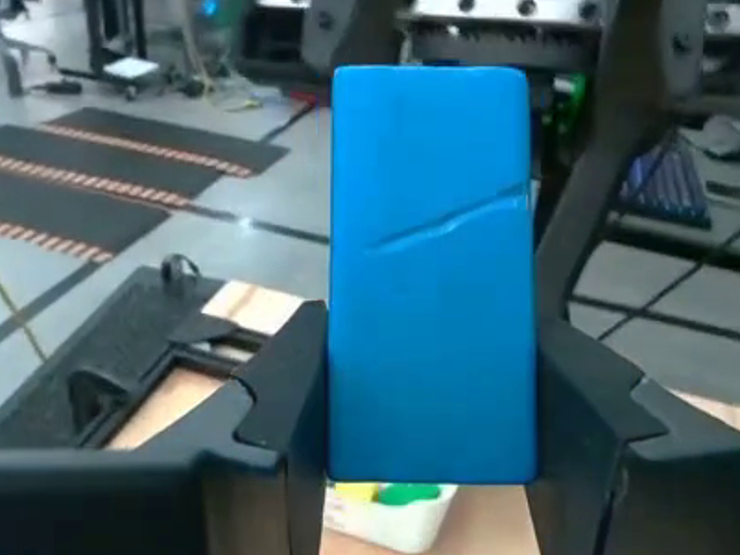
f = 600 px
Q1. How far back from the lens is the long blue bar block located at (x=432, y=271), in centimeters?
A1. 8.7 centimeters.

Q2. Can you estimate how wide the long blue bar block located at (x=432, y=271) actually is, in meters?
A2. 0.030 meters.

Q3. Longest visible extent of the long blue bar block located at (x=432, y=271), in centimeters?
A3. 6.1 centimeters.

